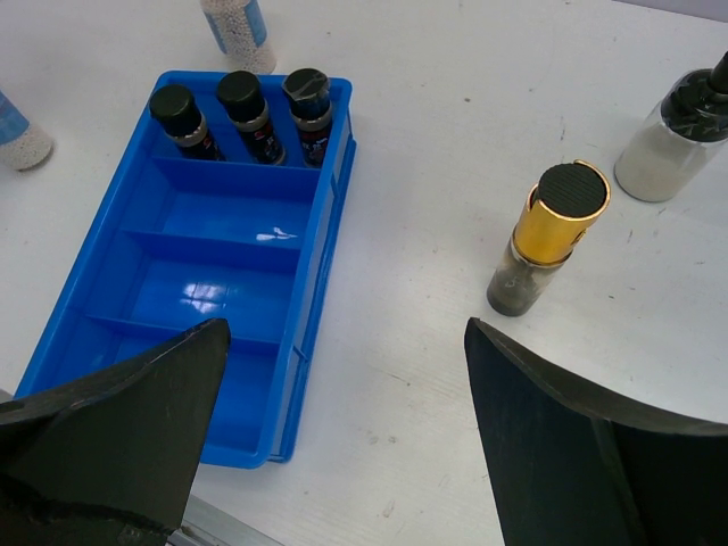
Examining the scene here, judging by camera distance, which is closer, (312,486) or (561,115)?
(312,486)

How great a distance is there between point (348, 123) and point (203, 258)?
19.3 cm

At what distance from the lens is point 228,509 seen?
1.181 ft

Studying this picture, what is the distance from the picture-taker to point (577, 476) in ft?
0.24

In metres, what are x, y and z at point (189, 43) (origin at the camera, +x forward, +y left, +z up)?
(0.584, 0.232, 0.313)

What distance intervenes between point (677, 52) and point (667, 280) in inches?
11.70

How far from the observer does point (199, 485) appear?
1.210ft

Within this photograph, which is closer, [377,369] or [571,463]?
[571,463]

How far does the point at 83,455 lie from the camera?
0.07 meters

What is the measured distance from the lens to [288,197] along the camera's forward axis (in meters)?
0.46

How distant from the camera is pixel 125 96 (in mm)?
555

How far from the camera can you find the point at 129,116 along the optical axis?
541mm

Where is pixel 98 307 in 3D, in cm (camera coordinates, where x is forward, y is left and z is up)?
(38.3, 23.0, -2.4)

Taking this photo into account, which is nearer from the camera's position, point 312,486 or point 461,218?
point 312,486

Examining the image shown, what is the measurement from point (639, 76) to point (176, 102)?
49.8 centimetres

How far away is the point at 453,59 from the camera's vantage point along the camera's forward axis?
1.754ft

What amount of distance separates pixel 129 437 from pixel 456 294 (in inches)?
13.95

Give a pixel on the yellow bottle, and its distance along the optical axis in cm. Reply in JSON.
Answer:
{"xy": [552, 238], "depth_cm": 27.2}
